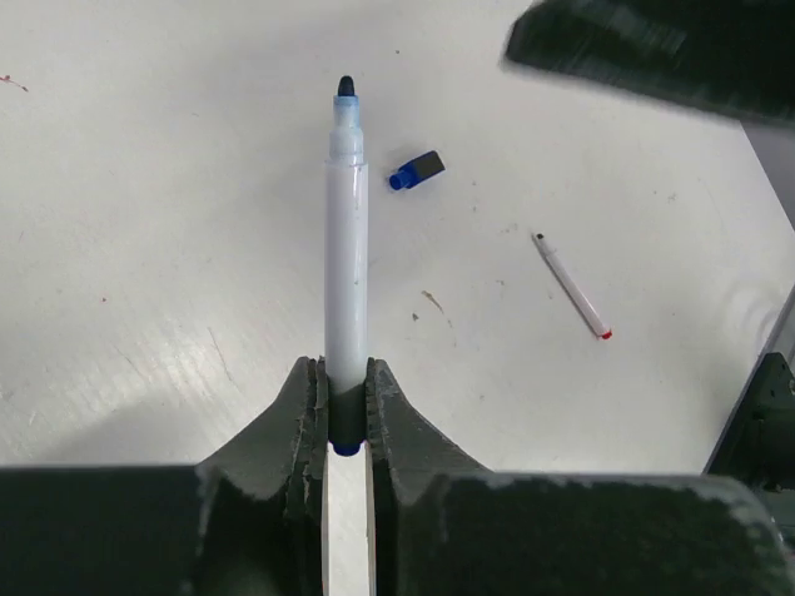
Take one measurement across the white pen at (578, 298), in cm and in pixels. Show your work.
Actual size: about 8.6 cm
Endpoints: (535, 235), (606, 338)
Size in the image = sqrt((606 - 535)^2 + (338 - 235)^2) = 125 px
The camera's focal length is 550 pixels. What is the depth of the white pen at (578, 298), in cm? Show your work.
Distance from the camera = focal length * actual size / size in the image = 550 * 8.6 / 125 = 37.8 cm
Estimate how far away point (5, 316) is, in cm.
19.2
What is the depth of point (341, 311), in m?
0.11
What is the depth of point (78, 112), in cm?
21.9
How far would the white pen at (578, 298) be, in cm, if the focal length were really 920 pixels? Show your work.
Distance from the camera = focal length * actual size / size in the image = 920 * 8.6 / 125 = 63.3 cm
